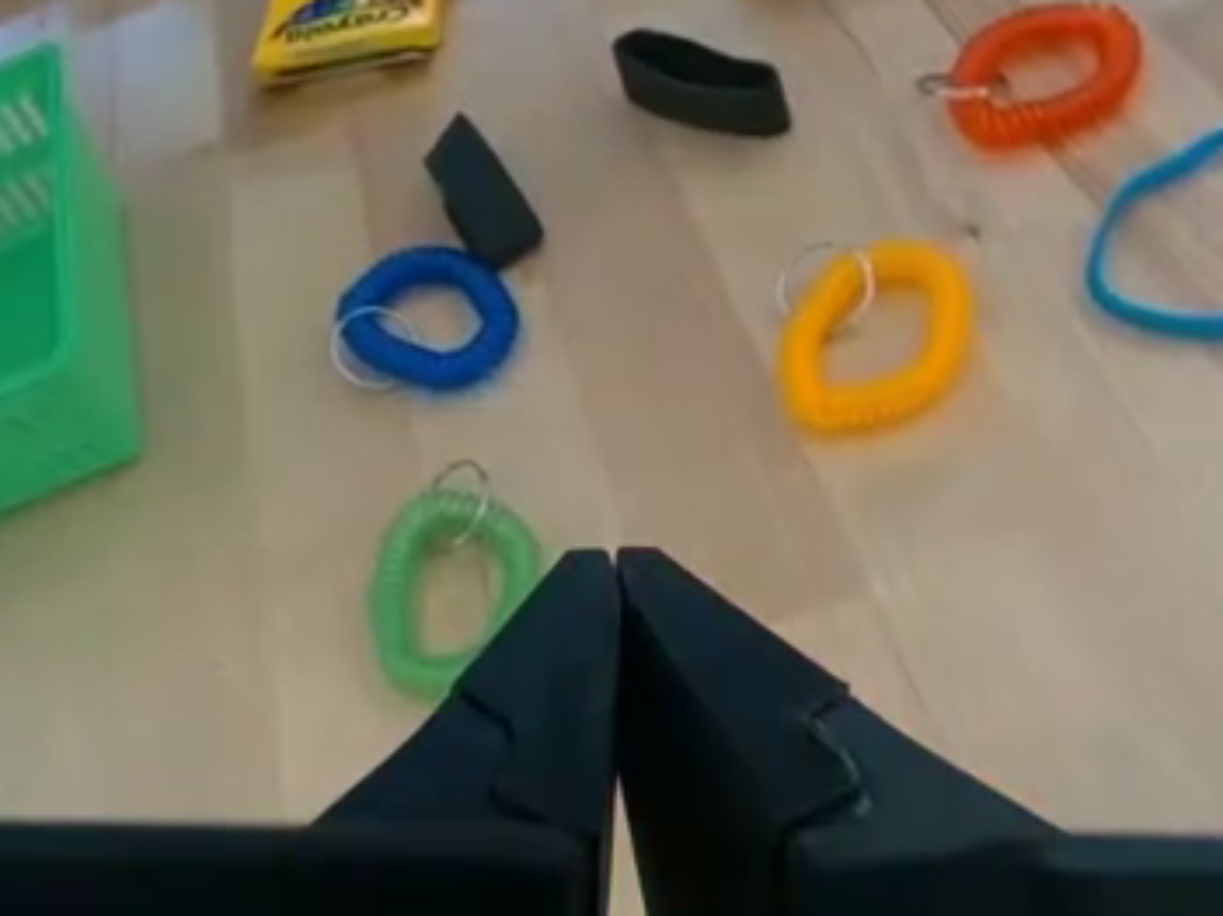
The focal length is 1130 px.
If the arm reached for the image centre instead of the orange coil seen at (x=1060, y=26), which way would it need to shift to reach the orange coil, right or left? Right
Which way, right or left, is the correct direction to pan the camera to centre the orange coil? Right
